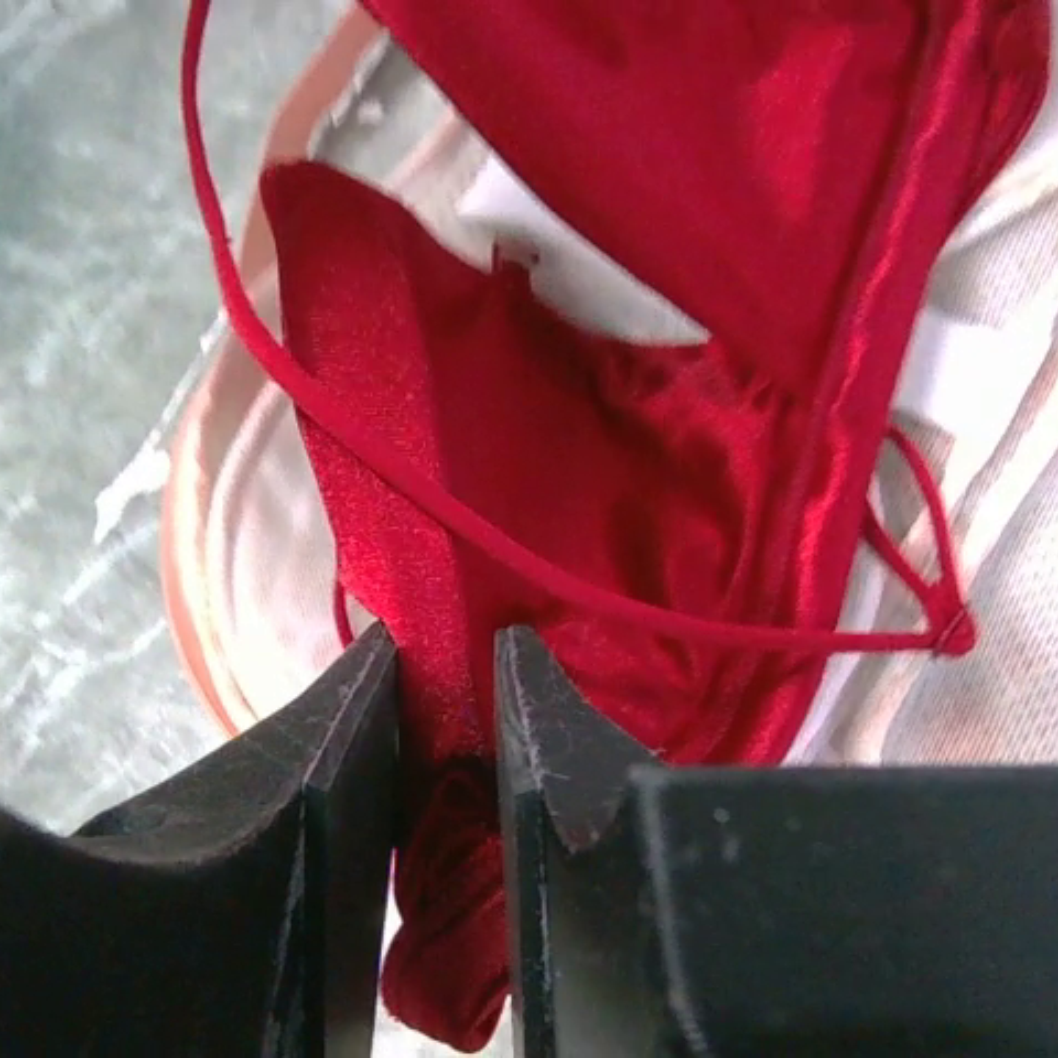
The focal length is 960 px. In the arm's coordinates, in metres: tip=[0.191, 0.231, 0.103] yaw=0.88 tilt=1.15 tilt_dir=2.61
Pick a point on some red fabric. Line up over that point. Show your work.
Red fabric: at (596, 490)
Going straight down, the gripper lands at: (450, 644)
Offset right in the image ≈ 0.012 m
Offset up in the image ≈ 0.037 m
Image right, in the arm's axes = (cos(yaw), sin(yaw)) = (cos(0.88), sin(0.88)) = (0.637, 0.771)
Image up, in the arm's axes = (-sin(yaw), cos(yaw)) = (-0.771, 0.637)
Move = offset right · image right + offset up · image up = 0.012 · (0.637, 0.771) + 0.037 · (-0.771, 0.637) = (-0.021, 0.033) m
Target = tip + move = (0.191, 0.231) + (-0.021, 0.033) = (0.170, 0.264) m
Length of the move = √((-0.021)² + 0.033²) = 0.039 m
Lined up to begin with (within 0.02 m)? 0.039 ≥ 0.02, so no
